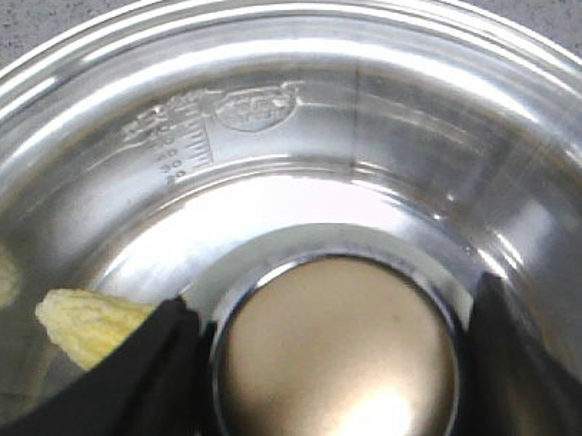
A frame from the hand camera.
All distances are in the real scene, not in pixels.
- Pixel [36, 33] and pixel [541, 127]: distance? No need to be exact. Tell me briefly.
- The distance from pixel [36, 33] to pixel [541, 127] is 0.27 meters.
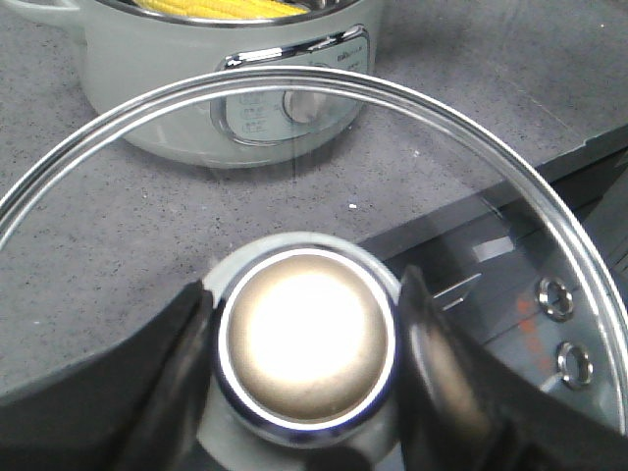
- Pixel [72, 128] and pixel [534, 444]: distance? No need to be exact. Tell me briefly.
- The distance from pixel [72, 128] to pixel [534, 444] is 0.43 meters.
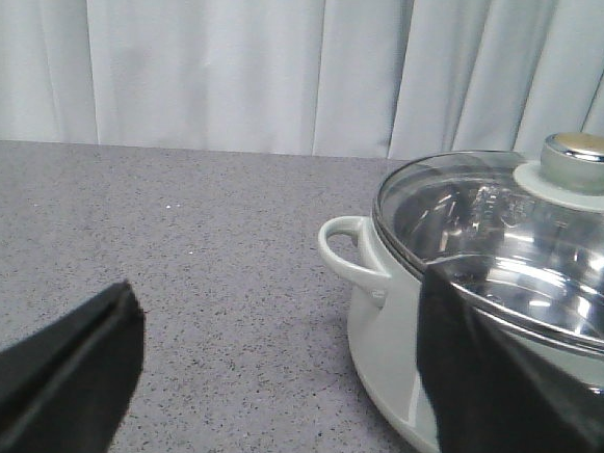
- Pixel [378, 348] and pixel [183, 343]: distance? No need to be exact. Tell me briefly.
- The distance from pixel [378, 348] to pixel [183, 343] is 0.17 meters.
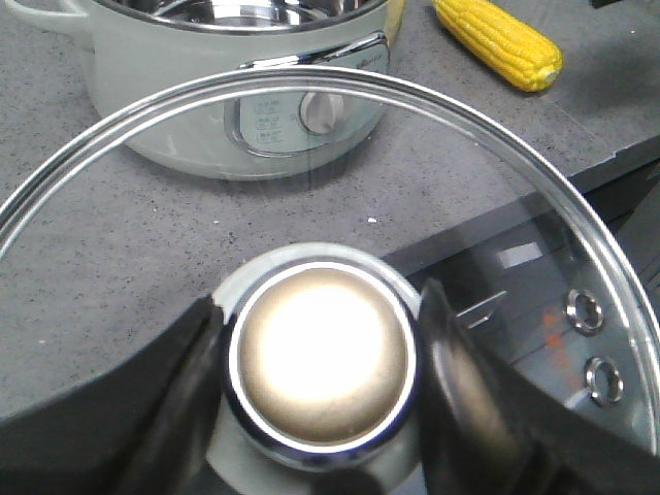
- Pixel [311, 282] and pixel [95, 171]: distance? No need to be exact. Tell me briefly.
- The distance from pixel [311, 282] to pixel [95, 171] is 0.33 meters.
